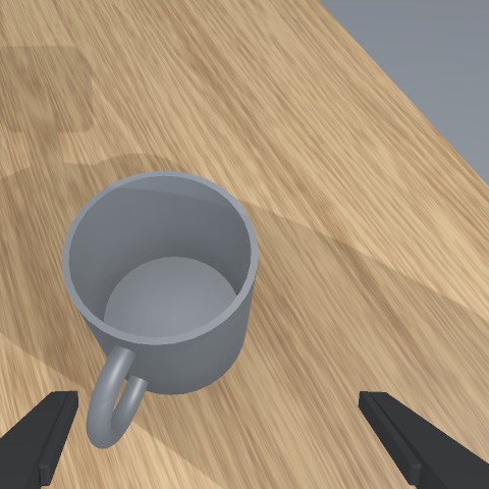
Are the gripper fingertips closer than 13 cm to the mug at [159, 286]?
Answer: No
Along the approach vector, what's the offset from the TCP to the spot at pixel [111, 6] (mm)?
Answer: 345 mm
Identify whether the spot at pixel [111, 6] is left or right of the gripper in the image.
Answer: Left
